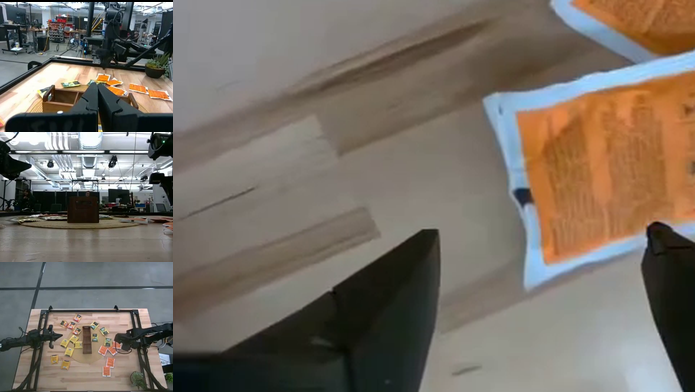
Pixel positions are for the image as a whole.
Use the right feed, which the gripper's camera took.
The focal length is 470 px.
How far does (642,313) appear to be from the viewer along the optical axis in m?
0.167

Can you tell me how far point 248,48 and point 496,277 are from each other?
103mm

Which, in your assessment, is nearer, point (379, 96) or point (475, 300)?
point (379, 96)

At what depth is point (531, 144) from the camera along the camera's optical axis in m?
0.137

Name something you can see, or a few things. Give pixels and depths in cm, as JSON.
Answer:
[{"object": "orange sachet", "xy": [632, 156], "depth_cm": 13.6}]

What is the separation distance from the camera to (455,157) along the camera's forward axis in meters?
0.146

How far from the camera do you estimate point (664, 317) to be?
0.090 meters

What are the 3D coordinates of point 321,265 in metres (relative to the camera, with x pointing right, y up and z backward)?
(-0.035, -0.022, -0.160)

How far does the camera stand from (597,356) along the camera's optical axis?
17.4 cm

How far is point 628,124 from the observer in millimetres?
132

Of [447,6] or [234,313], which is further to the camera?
[234,313]

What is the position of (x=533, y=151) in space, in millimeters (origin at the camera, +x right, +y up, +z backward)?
(30, 13, -138)

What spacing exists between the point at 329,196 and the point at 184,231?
0.045 metres

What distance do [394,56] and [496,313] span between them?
93 millimetres

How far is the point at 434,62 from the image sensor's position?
0.135 meters

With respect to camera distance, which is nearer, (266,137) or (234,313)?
(266,137)

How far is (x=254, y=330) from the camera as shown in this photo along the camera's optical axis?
0.557 ft

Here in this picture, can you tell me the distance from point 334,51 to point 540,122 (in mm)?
62
